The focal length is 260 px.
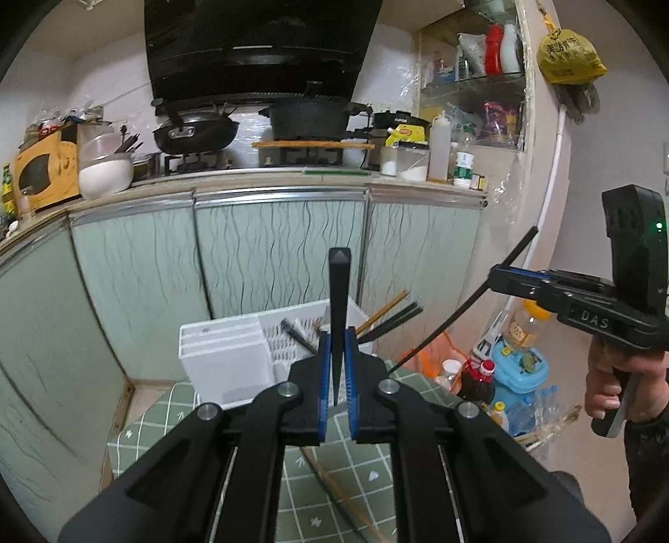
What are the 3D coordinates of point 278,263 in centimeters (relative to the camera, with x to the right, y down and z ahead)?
(-14.9, -3.8, 67.8)

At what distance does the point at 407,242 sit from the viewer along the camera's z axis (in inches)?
28.74

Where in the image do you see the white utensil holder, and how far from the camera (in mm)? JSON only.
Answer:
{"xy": [234, 355], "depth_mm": 265}

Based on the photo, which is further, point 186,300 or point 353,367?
point 186,300

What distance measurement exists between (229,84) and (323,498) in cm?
129.0

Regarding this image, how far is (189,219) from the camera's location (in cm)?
55.9

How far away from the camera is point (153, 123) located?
795mm

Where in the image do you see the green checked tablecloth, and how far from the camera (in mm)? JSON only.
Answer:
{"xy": [159, 422], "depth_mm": 306}

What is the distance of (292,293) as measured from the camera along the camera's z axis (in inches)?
28.77

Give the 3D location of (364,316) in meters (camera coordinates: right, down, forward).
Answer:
(0.040, 0.051, 0.335)

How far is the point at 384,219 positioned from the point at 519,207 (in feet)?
1.379

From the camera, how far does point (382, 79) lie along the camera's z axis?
0.966 m

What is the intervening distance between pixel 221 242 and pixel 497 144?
36.59 inches

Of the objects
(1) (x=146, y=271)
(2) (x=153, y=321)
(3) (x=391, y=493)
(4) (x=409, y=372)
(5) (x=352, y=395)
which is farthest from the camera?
(2) (x=153, y=321)

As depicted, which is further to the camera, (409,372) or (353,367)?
(409,372)

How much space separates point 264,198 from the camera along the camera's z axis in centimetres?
58.9

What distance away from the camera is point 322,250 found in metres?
0.692

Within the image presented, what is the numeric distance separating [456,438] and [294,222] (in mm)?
626

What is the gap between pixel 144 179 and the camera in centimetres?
67.5
